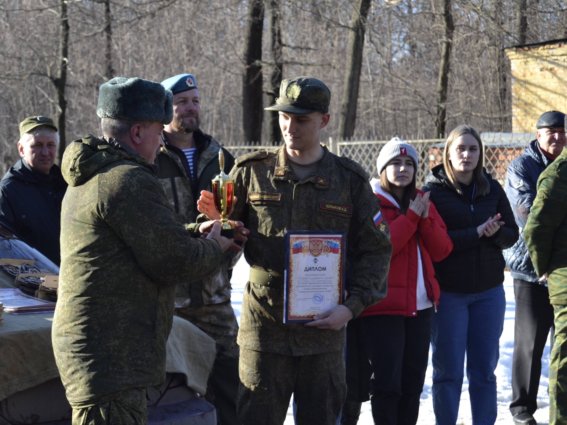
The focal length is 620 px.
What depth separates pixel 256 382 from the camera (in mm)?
2831

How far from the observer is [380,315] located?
12.1 feet

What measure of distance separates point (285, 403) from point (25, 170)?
278 centimetres

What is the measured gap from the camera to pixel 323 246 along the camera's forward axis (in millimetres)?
2754

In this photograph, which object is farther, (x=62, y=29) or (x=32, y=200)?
(x=62, y=29)

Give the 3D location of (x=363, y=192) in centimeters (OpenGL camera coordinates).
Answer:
(38, 10, -295)

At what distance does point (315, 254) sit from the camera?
8.98 feet

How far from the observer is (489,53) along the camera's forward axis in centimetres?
1971

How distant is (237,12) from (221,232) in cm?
1318

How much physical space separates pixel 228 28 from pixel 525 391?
71.5 feet

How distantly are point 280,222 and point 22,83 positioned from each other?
1836 cm

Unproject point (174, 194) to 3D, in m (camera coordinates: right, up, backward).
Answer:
(-0.65, 0.11, -3.68)

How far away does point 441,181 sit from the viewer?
426cm

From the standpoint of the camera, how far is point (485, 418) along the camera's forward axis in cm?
403

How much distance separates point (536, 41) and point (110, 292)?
1809 centimetres

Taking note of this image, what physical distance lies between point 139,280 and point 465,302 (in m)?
2.56

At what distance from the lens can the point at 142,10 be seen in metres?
15.1

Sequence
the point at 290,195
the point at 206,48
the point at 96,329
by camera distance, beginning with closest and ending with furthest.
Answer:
the point at 96,329, the point at 290,195, the point at 206,48

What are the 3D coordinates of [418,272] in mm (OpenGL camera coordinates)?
(828, -371, -3841)

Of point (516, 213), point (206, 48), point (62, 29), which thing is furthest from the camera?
point (206, 48)

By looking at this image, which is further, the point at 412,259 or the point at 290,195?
the point at 412,259

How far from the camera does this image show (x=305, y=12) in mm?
17471
